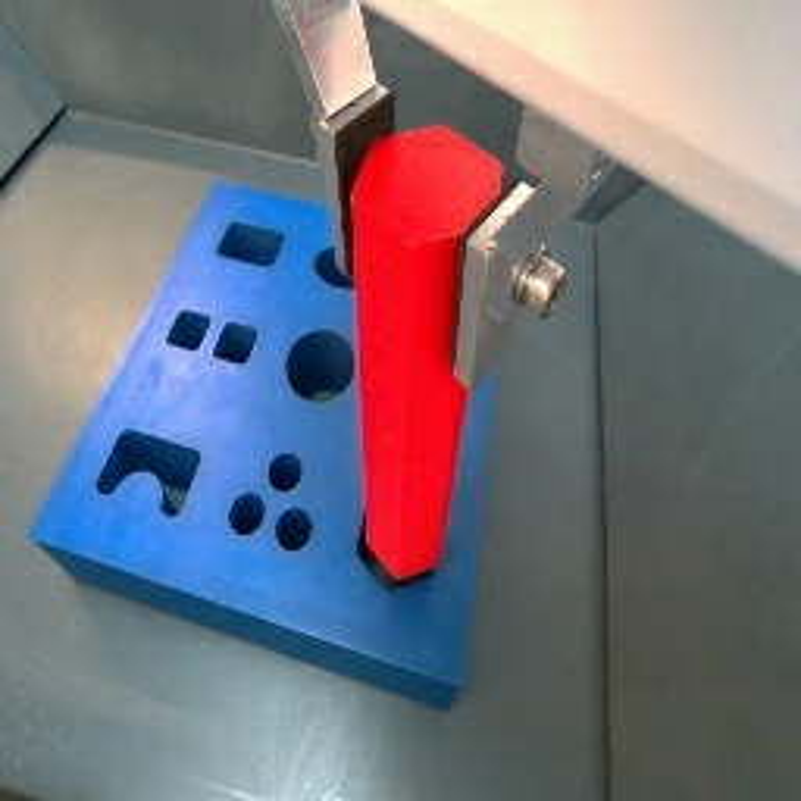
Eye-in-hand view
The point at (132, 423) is 0.050m above the table.
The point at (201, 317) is 0.047m above the table.
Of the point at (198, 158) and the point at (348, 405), the point at (198, 158) is lower.
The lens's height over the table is 0.289m.
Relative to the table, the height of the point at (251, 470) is 0.050m.
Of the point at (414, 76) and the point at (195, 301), the point at (414, 76) is higher.
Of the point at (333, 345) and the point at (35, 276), the point at (35, 276) is lower.
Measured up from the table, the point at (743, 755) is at 0.054m.
